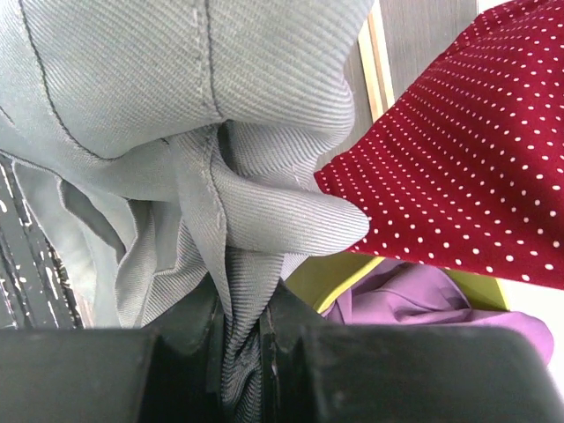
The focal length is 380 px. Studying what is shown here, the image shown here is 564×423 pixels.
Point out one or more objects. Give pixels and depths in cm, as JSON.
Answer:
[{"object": "skirt", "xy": [173, 106], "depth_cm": 8.7}]

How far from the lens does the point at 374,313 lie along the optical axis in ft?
1.638

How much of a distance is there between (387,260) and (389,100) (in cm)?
24.3

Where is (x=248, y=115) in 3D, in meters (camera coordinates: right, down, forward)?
(-0.008, -0.022, 0.087)

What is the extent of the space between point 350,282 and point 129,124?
14.46 inches

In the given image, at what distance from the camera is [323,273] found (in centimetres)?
47.3

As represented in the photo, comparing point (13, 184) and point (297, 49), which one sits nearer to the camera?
point (297, 49)

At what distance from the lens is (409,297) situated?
51.6 cm

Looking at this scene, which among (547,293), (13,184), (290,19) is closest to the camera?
(290,19)

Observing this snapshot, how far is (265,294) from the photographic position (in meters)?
0.096

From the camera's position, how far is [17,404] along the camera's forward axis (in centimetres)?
2.8

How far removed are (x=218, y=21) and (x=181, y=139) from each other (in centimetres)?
3.1

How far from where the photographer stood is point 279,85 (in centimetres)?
8.4

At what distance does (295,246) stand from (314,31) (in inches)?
2.03

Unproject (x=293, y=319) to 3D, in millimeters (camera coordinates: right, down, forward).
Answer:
(2, 24, 85)

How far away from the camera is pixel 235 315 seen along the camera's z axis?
0.085 meters

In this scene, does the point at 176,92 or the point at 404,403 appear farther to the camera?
the point at 176,92

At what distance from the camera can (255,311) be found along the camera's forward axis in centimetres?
9.1
